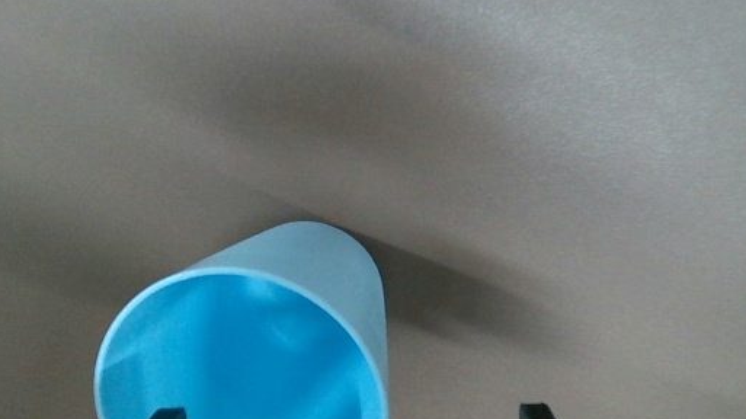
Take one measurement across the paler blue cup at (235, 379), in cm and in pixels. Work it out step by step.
Real size: about 7.7 cm
Endpoints: (94, 383), (385, 376)
Size in pixels = sqrt((385 - 94)^2 + (383 - 376)^2) = 291 px
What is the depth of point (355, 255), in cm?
19.6
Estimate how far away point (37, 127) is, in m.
0.216
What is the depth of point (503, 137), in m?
0.201
